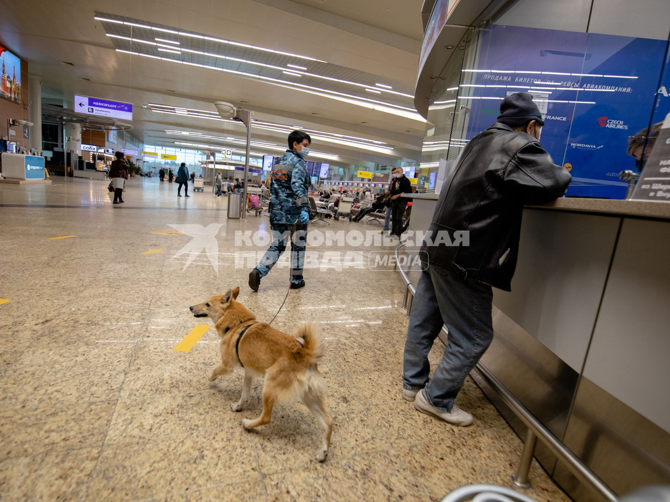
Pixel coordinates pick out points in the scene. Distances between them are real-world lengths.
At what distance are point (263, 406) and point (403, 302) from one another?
8.63 ft

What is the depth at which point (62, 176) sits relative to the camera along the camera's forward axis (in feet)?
88.4

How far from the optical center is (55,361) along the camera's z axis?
195 cm

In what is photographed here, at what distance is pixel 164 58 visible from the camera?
528 inches

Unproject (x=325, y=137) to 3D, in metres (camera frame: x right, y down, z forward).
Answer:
(-0.97, -10.14, 28.69)

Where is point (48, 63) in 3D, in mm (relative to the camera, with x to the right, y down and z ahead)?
(-14951, -9757, 15926)

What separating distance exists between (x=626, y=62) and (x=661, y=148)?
16.1 ft

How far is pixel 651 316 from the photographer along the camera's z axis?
1237 mm

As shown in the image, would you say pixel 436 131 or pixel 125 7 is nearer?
pixel 436 131

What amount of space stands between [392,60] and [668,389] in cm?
1221

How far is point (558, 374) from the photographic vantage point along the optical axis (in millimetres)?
1726

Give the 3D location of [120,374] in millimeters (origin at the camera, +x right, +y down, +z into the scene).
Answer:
(-1337, 768, 1935)

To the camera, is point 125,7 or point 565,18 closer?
point 565,18

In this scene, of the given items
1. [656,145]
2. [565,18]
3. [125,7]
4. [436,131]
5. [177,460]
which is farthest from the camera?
[125,7]

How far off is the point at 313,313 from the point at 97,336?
1.85 m

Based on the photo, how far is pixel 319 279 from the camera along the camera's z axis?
15.2ft

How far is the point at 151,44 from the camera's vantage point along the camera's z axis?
1212 centimetres

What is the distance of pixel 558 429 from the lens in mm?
1655

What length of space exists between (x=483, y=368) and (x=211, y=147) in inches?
2059

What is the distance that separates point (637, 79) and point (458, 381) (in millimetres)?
5296

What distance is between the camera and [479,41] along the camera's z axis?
441 centimetres

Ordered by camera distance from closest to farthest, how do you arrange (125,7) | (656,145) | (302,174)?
(656,145) < (302,174) < (125,7)

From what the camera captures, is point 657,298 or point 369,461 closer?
point 657,298
